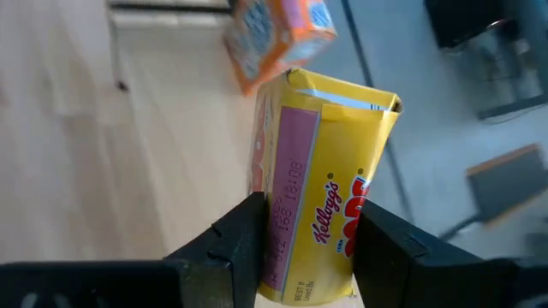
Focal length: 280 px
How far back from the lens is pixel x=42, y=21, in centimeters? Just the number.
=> 35.6
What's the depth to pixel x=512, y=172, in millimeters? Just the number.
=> 2624
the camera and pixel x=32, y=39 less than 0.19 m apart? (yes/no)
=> No.
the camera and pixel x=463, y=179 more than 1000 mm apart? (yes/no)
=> Yes.
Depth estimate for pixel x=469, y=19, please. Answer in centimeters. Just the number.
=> 227.5
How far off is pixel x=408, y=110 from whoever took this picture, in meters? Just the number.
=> 2.046
